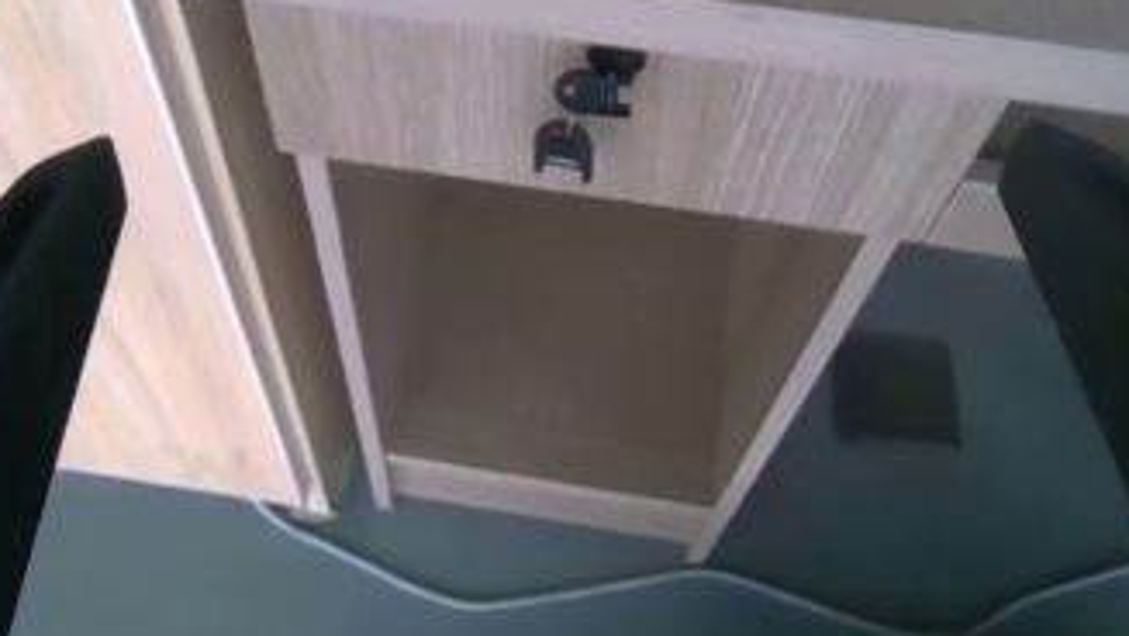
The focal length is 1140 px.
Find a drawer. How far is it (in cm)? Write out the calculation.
Position in the image: (747, 143)
Opposite edges: (265, 70), (965, 172)
Size in the image = sqrt((965 - 265)^2 + (172 - 70)^2) = 707 px
True size: about 26.7 cm
Depth = focal length * true size / size in the image = 1140 * 26.7 / 707 = 43.1 cm
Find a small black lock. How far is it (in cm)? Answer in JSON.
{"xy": [564, 143], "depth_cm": 41.4}
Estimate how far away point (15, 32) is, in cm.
44.1
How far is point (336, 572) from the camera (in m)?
0.906
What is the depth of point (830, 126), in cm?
41.0
